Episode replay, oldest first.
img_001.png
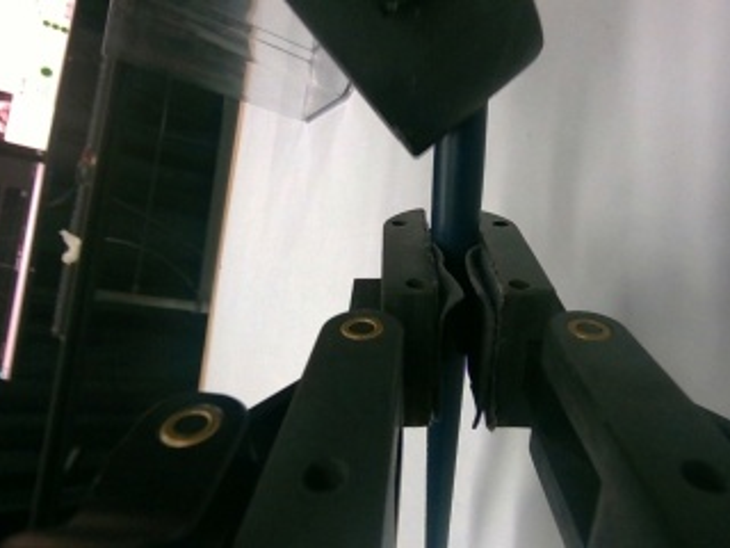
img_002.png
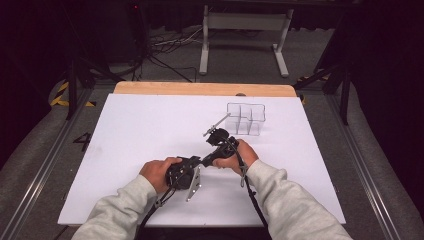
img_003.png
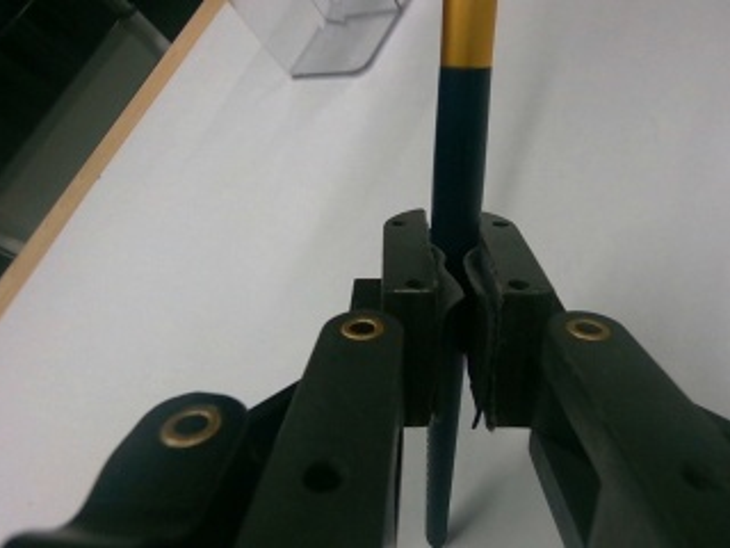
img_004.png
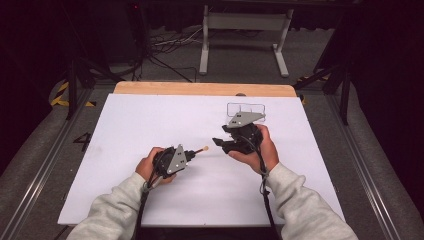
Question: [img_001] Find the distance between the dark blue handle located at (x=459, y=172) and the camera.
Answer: 8.2 cm.

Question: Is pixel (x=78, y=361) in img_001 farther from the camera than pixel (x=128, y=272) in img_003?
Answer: Yes.

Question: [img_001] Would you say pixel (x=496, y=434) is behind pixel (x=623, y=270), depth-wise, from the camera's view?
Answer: Yes.

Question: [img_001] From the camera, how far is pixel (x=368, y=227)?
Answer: 21.1 cm.

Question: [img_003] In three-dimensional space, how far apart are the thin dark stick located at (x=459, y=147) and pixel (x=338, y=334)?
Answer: 4.0 cm.

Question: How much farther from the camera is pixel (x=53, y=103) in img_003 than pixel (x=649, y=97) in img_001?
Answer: 141.1 cm.

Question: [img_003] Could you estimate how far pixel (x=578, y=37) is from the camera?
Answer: 18.4 cm.

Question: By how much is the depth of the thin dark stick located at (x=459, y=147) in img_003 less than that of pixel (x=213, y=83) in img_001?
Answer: 16.4 cm.

